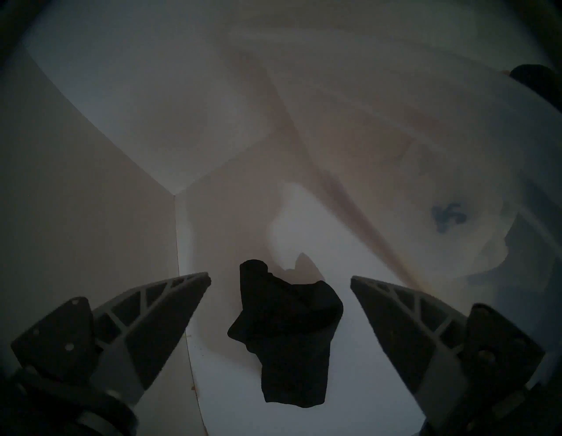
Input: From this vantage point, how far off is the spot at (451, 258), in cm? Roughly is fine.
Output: Close to 20 centimetres.
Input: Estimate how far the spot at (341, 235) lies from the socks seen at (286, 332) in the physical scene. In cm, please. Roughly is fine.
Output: Roughly 13 centimetres.
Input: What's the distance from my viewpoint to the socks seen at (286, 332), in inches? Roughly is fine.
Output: It's about 8 inches away.
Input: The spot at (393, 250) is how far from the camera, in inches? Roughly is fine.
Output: Roughly 9 inches.
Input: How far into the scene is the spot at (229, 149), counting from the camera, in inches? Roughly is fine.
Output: Roughly 18 inches.
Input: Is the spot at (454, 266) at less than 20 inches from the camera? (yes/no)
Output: yes
